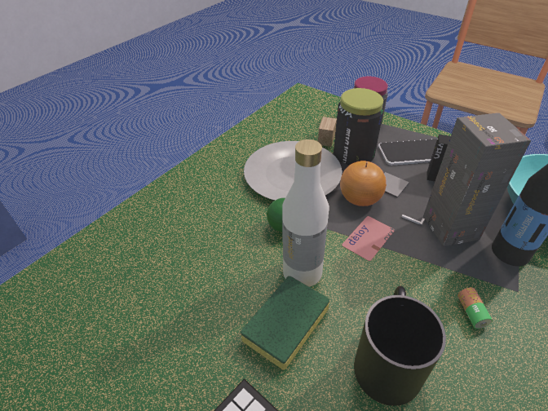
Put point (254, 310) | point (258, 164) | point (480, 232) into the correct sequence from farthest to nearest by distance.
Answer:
point (258, 164)
point (480, 232)
point (254, 310)

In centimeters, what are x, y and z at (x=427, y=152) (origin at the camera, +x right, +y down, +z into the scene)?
(32.2, -11.2, 79.7)

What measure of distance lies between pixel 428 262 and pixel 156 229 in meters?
0.447

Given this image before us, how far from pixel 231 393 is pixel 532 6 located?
1853mm

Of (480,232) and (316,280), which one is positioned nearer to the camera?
(316,280)

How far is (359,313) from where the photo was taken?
54.2 cm

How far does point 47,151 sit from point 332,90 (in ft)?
5.559

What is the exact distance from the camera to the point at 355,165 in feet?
2.181

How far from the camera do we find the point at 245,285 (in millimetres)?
583

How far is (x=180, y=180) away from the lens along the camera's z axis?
758 mm

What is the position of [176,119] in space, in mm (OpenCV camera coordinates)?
(-565, -503, 2336)

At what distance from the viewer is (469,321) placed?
52.6 cm

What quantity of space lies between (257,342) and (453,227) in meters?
0.346

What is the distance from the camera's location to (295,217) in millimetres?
481

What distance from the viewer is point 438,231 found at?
24.79 inches

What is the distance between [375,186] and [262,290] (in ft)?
0.836

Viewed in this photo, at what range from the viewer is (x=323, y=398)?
18.22 inches

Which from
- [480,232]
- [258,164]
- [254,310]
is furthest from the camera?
[258,164]

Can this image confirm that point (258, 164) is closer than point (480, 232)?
No

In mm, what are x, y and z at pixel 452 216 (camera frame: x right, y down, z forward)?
(275, 17, 583)

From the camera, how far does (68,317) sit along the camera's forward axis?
1.819 ft

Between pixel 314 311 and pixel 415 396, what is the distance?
0.158 metres
